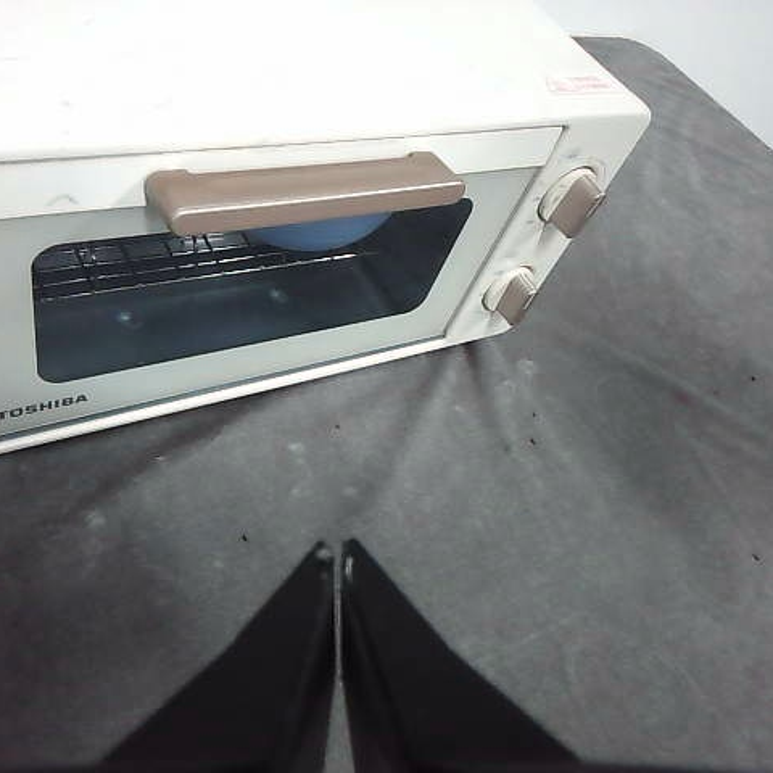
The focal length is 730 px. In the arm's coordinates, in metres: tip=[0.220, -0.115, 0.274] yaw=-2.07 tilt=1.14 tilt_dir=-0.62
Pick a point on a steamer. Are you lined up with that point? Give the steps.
Steamer: at (248, 211)
Spot straight below the gripper: below the image
Gap right in the image ≈ -0.024 m
Gap up in the image ≈ 0.171 m
Image right, in the arm's axes = (cos(yaw), sin(yaw)) = (cos(-2.07), sin(-2.07)) = (-0.479, -0.878)
Image up, in the arm's axes = (-sin(yaw), cos(yaw)) = (0.878, -0.479)
Move = gap right × image right + gap up × image up = -0.024 × (-0.479, -0.878) + 0.171 × (0.878, -0.479) = (0.162, -0.061) m
Target = tip + move = (0.220, -0.115) + (0.162, -0.061) = (0.382, -0.176) m
Length of the move = √(0.162² + (-0.061)²) = 0.173 m
Lined up (within 0.02 m)? 0.173 ≥ 0.02, so no
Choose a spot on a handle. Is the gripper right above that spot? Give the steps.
Handle: at (306, 192)
Spot straight below the gripper: below the image
Gap right in the image ≈ -0.002 m
Gap up in the image ≈ 0.188 m
Image right, in the arm's axes = (cos(yaw), sin(yaw)) = (cos(-2.07), sin(-2.07)) = (-0.479, -0.878)
Image up, in the arm's axes = (-sin(yaw), cos(yaw)) = (0.878, -0.479)
Move = gap right × image right + gap up × image up = -0.002 × (-0.479, -0.878) + 0.188 × (0.878, -0.479) = (0.166, -0.088) m
Target = tip + move = (0.220, -0.115) + (0.166, -0.088) = (0.386, -0.203) m
Length of the move = √(0.166² + (-0.088)²) = 0.188 m
Lined up (within 0.02 m)? 0.188 ≥ 0.02, so no
